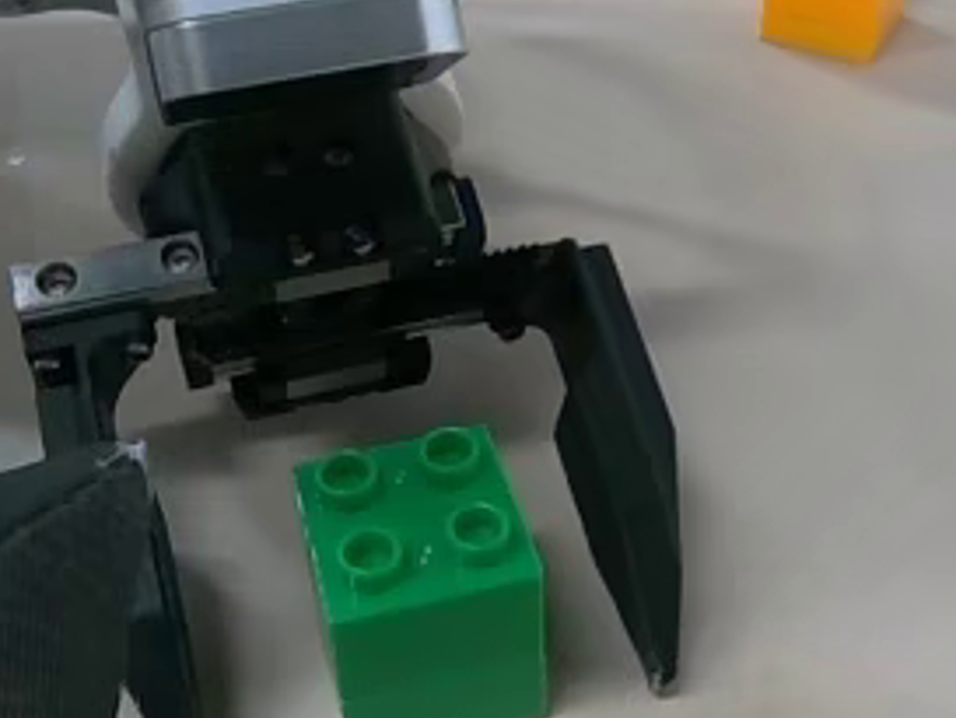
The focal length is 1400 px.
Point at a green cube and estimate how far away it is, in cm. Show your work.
Pixel: (421, 544)
Edge pixels: (324, 614), (540, 567)
Span in pixels = √((540 − 324)² + (614 − 567)²) = 221 px
True span ≈ 2.9 cm
Depth = focal length × true span ÷ span in pixels = 1400 × 2.9 ÷ 221 = 18.4 cm
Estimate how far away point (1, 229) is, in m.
0.310
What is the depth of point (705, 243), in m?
0.299
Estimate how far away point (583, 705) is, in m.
0.216
